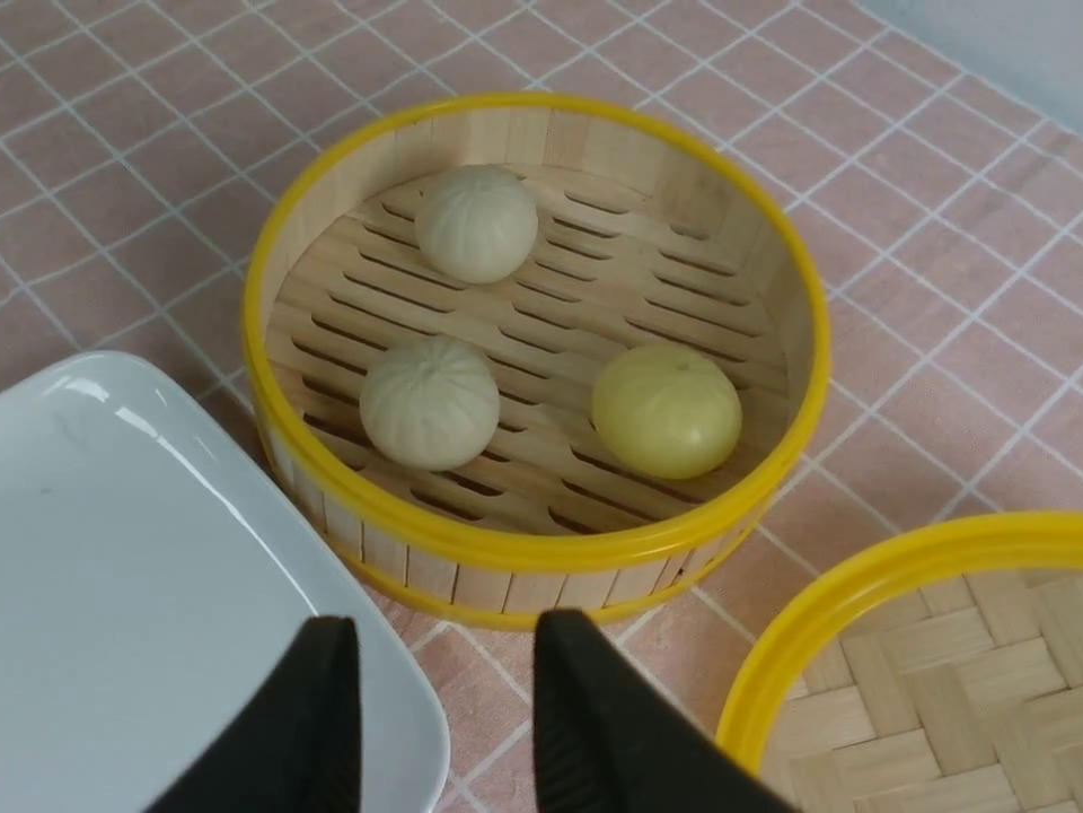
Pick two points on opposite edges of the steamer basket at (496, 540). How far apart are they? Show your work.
Actual size ≈ 21.6 cm
Edge pixels: (254, 387), (826, 329)
Size in pixels = √((826 − 254)² + (387 − 329)²) = 575 px
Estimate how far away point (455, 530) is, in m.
0.340
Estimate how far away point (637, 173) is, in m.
0.466
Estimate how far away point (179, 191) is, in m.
0.517
